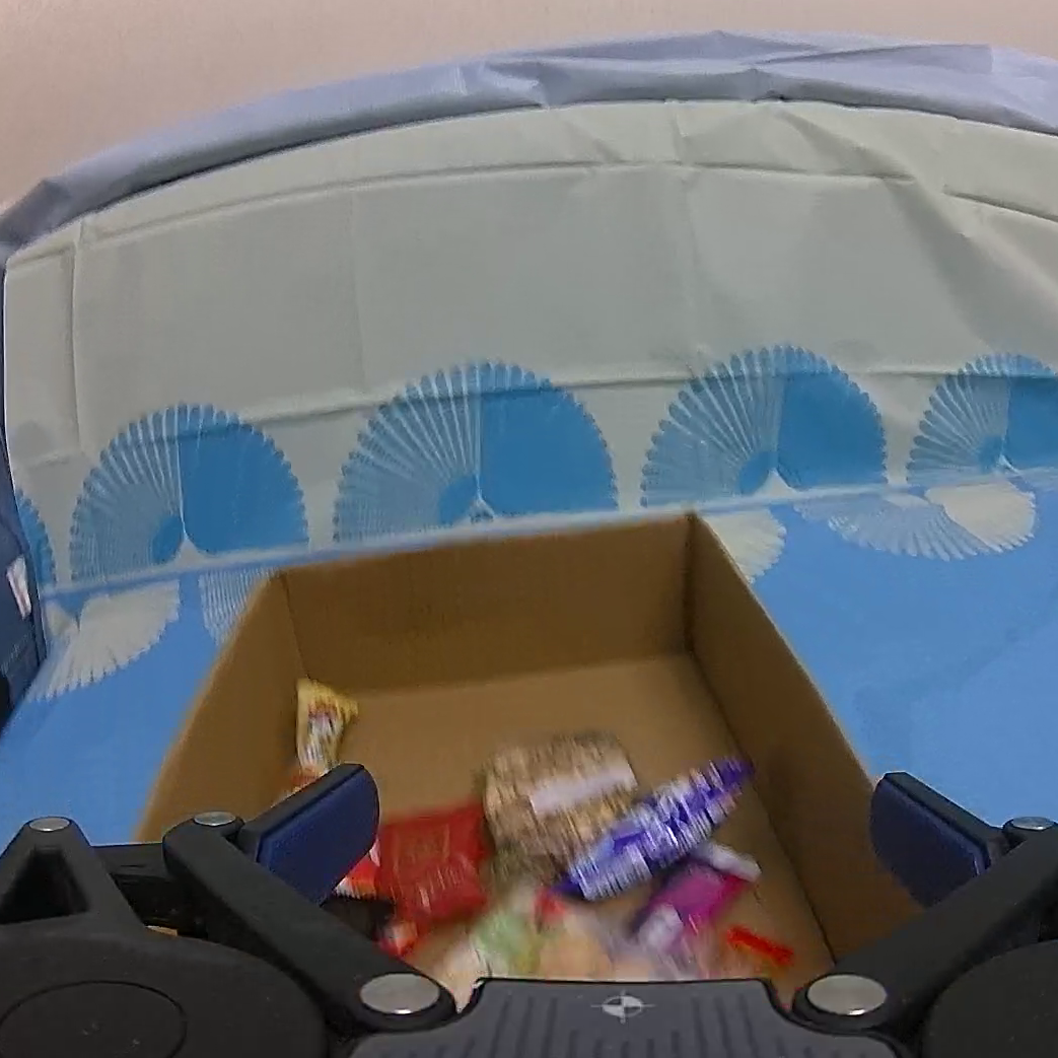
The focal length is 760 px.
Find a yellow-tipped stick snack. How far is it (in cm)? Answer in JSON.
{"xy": [322, 721], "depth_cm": 42.1}
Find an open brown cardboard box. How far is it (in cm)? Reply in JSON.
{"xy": [738, 626], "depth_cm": 39.9}
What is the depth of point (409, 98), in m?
0.613
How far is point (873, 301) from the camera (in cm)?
72.9
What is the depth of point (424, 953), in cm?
31.3
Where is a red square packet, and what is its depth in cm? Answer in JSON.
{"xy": [434, 853], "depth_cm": 33.7}
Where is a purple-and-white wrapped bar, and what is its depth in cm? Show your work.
Pixel: (656, 829)
Opposite edges: (636, 803), (674, 865)
Apparent size = sqrt((674 - 636)^2 + (865 - 803)^2) = 73 px
Actual size ≈ 3.4 cm
Depth = focal length * actual size / apparent size = 760 * 3.4 / 73 = 35.4 cm
